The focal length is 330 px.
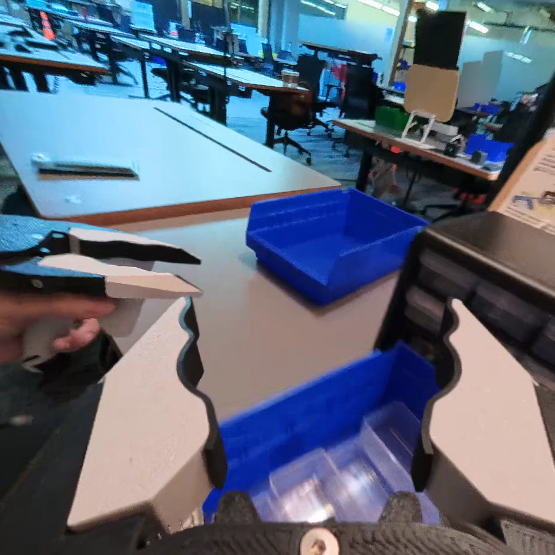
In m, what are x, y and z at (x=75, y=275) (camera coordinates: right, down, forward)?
(-0.128, 0.001, 0.235)

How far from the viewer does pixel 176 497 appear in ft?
0.204

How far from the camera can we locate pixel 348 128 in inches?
91.05

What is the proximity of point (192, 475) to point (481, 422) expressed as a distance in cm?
6.4

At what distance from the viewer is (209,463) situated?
0.069 meters

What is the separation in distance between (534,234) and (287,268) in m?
0.353

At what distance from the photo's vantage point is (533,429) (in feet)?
0.203

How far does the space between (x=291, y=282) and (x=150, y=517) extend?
0.527 metres

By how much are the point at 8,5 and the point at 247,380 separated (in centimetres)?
713.1

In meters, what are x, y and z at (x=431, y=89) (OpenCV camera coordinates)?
(0.878, -1.029, 1.881)

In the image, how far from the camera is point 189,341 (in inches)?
4.02

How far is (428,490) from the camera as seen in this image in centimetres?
6.4

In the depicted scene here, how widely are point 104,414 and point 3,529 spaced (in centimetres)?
2.5

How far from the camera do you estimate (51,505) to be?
5.9 centimetres

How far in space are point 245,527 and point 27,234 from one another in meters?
0.285

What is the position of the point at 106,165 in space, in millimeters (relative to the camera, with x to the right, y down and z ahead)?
(-389, -251, 874)

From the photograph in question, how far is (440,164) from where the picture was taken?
6.282 feet

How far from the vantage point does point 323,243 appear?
0.745 meters
